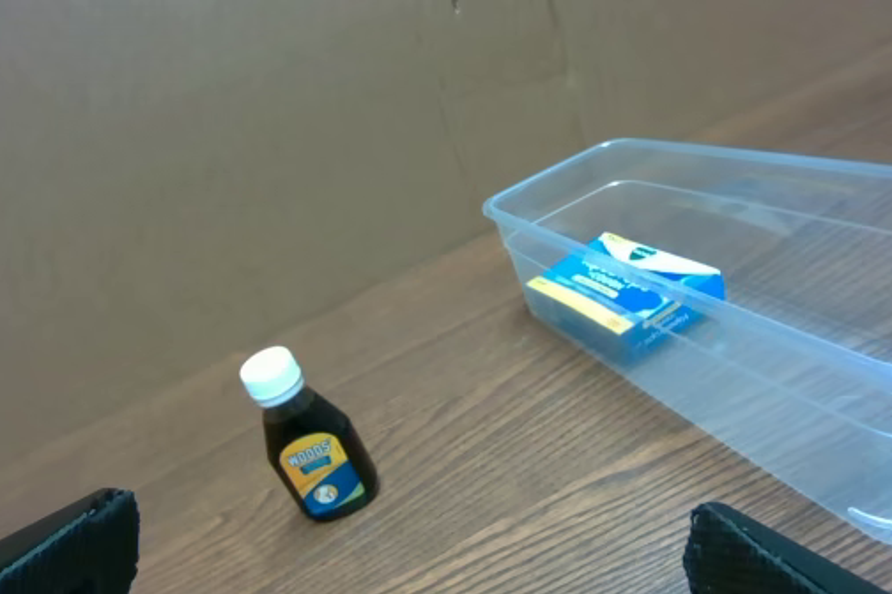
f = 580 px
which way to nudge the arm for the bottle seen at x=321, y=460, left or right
The answer is left.

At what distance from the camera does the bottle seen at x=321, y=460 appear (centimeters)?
About 32.6 cm.

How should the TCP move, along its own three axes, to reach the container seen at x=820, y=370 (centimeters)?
It's 14.8 cm to the right, 3.5 cm down and 10.7 cm forward.

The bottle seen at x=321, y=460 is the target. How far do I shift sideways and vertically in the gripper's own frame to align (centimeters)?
The sideways and vertical offset from the gripper's axis to the bottle seen at x=321, y=460 is 5.1 cm to the left and 14.3 cm down.

